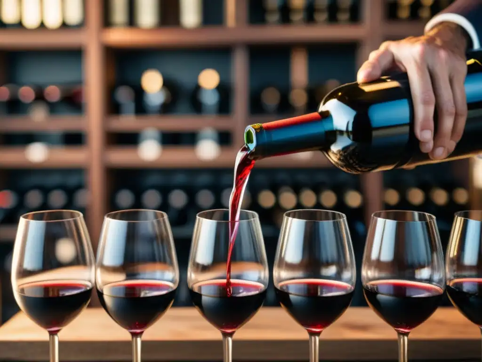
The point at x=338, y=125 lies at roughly 31.7 inches from the camera.
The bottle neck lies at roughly 29.7 inches from the camera.
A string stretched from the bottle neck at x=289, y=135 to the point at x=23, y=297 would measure 11.2 inches.
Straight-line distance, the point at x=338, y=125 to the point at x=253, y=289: 7.3 inches.
